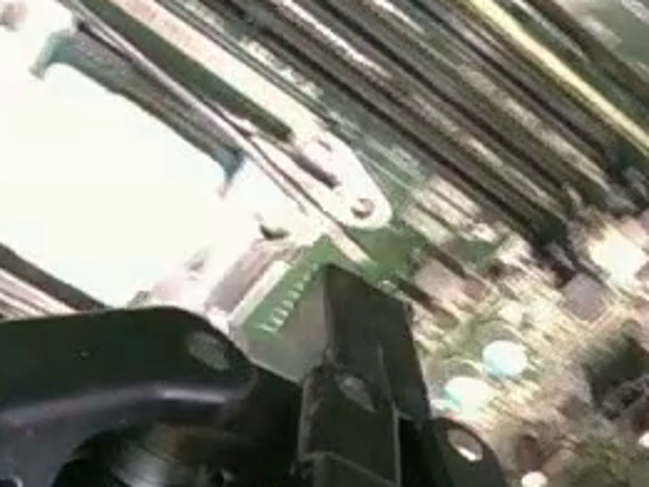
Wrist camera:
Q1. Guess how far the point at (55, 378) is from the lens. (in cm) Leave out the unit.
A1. 9.3

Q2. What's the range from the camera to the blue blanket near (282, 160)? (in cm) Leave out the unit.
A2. No blue blanket in view.

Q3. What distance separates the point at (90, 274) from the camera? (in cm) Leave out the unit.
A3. 21.1

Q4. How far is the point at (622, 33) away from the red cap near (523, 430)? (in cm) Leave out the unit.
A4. Red cap not visible.

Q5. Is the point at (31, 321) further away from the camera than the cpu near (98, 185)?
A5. No.

